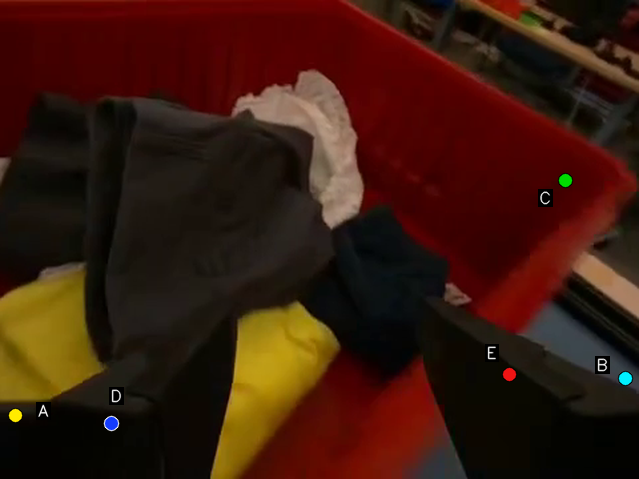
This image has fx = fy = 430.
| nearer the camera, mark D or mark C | mark D |
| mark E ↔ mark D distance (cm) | 6 |
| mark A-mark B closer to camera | mark A |
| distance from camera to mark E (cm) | 7 |
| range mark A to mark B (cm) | 72 |
